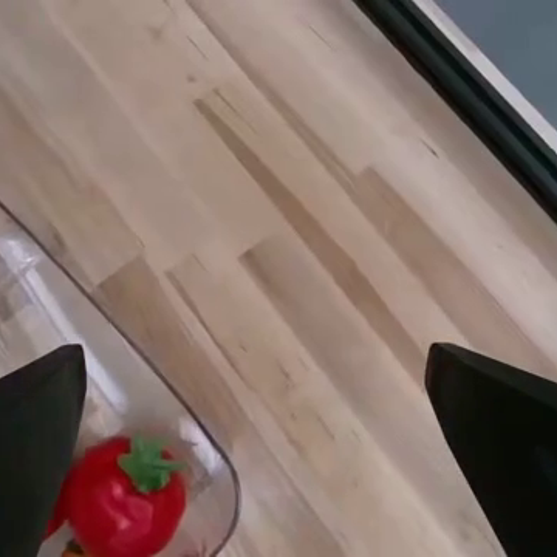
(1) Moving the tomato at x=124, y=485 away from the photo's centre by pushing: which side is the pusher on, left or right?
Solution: Right
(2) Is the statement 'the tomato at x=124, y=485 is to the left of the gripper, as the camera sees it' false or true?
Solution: True
